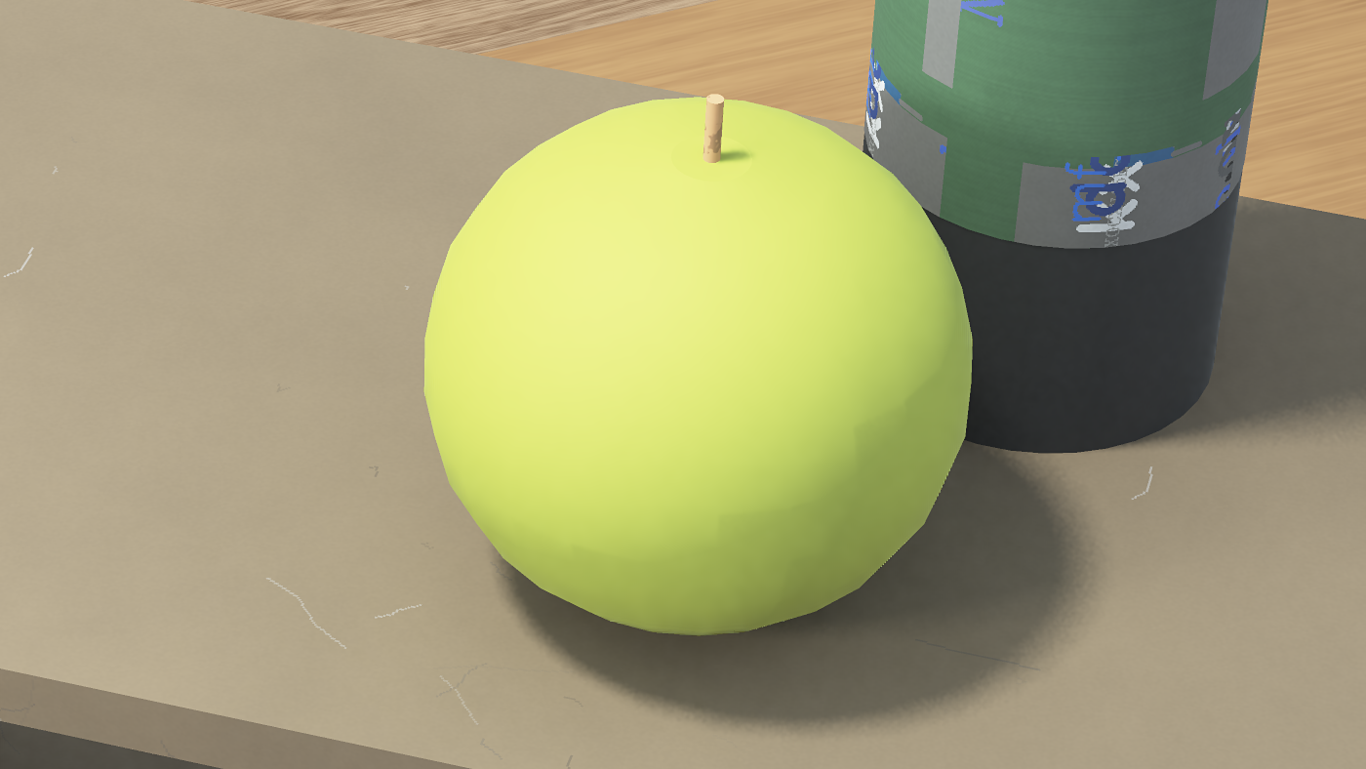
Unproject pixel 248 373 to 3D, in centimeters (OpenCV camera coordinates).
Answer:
(-6.9, -0.2, 73.6)

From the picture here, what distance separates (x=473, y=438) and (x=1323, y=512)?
0.14 meters

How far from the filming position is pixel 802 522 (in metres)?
0.65

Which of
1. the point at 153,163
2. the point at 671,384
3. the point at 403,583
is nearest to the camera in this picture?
the point at 671,384

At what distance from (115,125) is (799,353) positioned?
18.8 centimetres

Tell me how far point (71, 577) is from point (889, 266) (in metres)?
0.14

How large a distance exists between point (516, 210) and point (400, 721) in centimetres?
7.7

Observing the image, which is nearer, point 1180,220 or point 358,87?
point 1180,220

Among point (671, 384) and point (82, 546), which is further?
point (82, 546)

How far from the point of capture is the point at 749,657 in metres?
0.69

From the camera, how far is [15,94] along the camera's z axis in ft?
2.61

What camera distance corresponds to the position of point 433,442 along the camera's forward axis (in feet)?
2.38

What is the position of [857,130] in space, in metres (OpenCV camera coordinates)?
(0.030, -0.044, 0.799)

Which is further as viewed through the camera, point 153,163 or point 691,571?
point 153,163

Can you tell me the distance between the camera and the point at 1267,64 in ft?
4.95

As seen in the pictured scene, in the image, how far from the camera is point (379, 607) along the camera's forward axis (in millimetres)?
692

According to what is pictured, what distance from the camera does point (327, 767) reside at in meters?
0.67

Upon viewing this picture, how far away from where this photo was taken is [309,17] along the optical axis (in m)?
2.83

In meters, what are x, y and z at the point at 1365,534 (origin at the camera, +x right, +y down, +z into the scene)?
(0.106, 0.023, 0.718)

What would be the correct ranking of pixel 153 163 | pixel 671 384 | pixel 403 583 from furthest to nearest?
1. pixel 153 163
2. pixel 403 583
3. pixel 671 384

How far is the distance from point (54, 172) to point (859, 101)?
0.72 m

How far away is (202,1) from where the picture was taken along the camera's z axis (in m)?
2.84

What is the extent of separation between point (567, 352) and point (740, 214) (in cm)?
3.1
